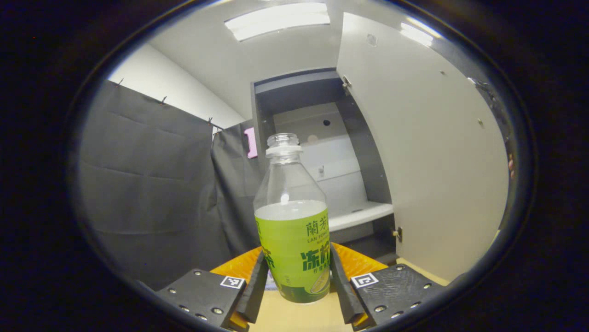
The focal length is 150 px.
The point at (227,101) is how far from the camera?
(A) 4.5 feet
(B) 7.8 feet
(B)
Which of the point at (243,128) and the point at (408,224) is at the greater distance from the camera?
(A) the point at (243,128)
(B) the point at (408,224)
(A)
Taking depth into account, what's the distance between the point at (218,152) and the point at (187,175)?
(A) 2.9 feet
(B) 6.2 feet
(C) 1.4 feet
(C)
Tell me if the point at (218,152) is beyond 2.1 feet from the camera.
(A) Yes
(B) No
(A)
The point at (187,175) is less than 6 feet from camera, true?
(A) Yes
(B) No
(A)
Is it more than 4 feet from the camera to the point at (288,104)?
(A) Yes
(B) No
(B)
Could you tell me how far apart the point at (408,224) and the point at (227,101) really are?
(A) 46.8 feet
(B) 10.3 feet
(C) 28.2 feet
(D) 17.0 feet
(B)
